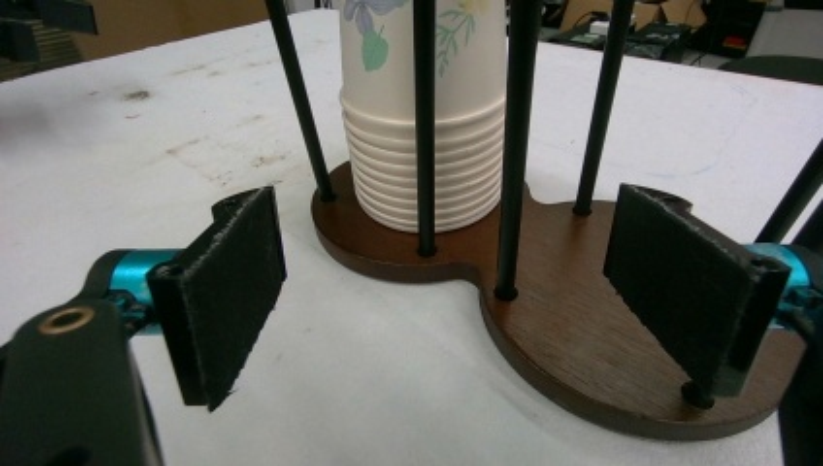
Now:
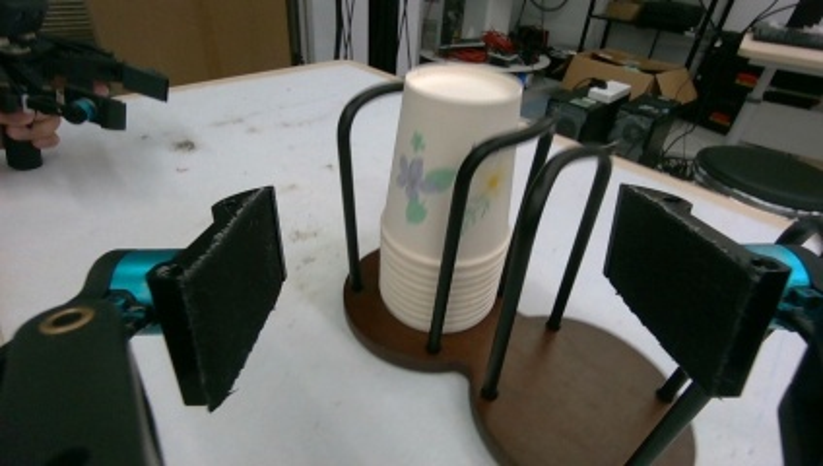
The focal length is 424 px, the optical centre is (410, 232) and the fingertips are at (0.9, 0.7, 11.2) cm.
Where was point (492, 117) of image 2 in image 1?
out of view
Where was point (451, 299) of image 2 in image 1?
[438, 180]
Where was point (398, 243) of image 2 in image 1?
[360, 109]
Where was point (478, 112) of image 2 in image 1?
out of view
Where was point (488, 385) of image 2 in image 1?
[502, 283]
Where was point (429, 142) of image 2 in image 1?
out of view
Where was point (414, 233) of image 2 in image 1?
[375, 84]
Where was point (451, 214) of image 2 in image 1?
[415, 38]
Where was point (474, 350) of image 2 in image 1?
[481, 247]
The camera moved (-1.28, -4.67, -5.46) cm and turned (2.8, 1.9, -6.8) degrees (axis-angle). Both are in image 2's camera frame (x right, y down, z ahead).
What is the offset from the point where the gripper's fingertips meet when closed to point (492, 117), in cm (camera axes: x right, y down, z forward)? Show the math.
In image 1: out of view, so can't triangulate
Estimated depth ≈ 17.2 cm
Right of the camera = (x - centre x) * depth / focal length = (492 - 410) * 17.2 / 424 = 3.3 cm
Down from the camera = (y - centre y) * depth / focal length = (117 - 232) * 17.2 / 424 = -4.7 cm
Offset = (right, down, depth) - fingertips = (3.3, -4.7, 17.2) - (0.9, 0.7, 11.2) = (2.4, -5.4, 6.0) cm
Would the fingertips close on that exact spot? no
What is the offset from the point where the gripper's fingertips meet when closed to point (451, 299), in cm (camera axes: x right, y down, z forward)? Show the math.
In image 1: (438, 180)
Lens distortion: small
Corrected for the turn = (438, 180) rotated by (-2.8, -1.9, 6.8) degrees = (429, 204)
Disparity in y = 204 - 299 = -95 px
Pixels from centre = 204 - 232 = -28 px
Depth = (focal length * move down - pixels from centre * move ahead) / disparity = (424 * (-4.67) - (-28) * (-5.46)) / (-95) = (-1980.08 - 152.88) / (-95) = -2132.96 / (-95) = 22.5 cm
Right of the camera = (x - centre x) * depth / focal length = (451 - 410) * 22.5 / 424 = 2.2 cm
Down from the camera = (y - centre y) * depth / focal length = (299 - 232) * 22.5 / 424 = 3.6 cm
Offset = (right, down, depth) - fingertips = (2.2, 3.6, 22.5) - (0.9, 0.7, 11.2) = (1.3, 2.9, 11.3) cm
Would the fingertips close on that exact spot? no
